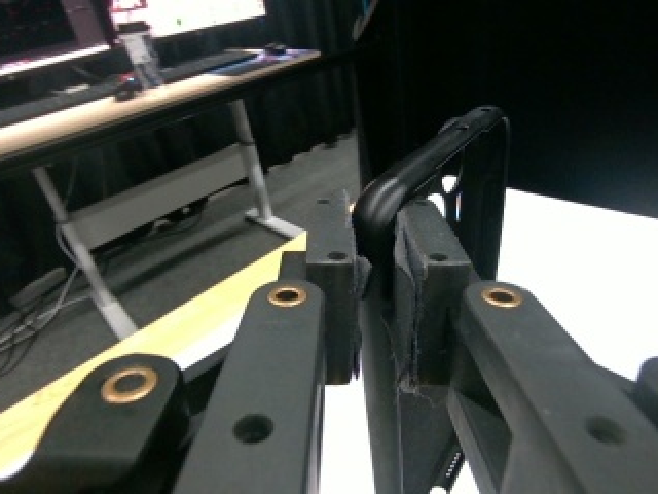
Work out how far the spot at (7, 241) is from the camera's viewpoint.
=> 180.4cm
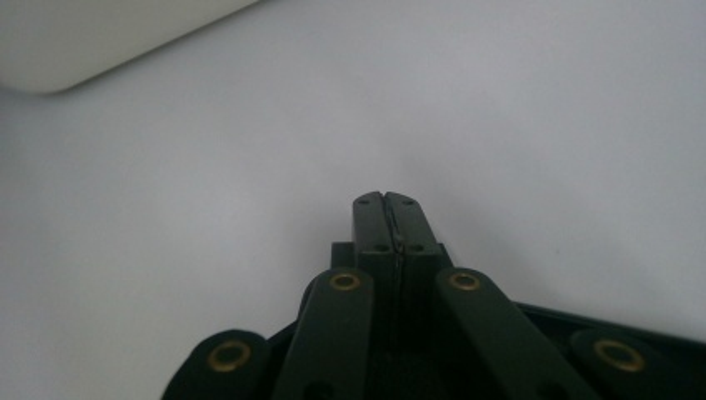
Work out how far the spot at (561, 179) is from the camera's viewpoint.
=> 13.2cm
